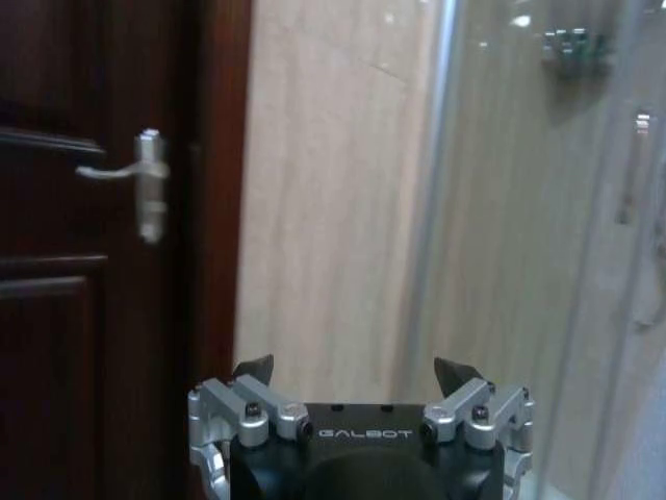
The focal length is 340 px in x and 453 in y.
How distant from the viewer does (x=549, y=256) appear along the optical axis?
713 millimetres

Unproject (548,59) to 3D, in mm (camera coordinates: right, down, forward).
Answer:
(452, -311, 719)

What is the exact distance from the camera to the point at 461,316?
87.0 centimetres

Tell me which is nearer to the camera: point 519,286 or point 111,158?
point 111,158

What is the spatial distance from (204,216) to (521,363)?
0.704 meters

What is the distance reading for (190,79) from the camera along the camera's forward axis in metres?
0.595

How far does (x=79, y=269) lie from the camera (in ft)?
1.902

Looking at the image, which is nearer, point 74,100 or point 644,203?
point 74,100

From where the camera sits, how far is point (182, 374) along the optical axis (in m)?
0.666

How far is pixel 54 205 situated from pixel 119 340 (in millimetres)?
207

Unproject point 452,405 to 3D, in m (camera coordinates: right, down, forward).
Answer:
(0.047, 0.047, 0.139)

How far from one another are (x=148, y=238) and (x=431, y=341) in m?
0.717

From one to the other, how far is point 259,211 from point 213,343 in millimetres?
203

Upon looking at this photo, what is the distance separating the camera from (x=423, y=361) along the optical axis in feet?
3.153

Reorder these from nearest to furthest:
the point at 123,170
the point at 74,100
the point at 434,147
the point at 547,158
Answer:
the point at 74,100 → the point at 123,170 → the point at 547,158 → the point at 434,147

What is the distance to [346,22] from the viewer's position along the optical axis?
0.703 m

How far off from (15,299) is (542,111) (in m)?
1.017

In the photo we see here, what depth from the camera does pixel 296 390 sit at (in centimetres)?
78.9

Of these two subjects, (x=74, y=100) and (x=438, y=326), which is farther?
(x=438, y=326)

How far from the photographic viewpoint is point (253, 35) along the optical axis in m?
0.591

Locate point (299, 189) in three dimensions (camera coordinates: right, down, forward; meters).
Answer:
(-0.080, -0.101, 0.703)

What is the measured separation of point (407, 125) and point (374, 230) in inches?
8.60

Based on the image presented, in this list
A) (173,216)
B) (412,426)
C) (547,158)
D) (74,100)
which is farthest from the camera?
(547,158)
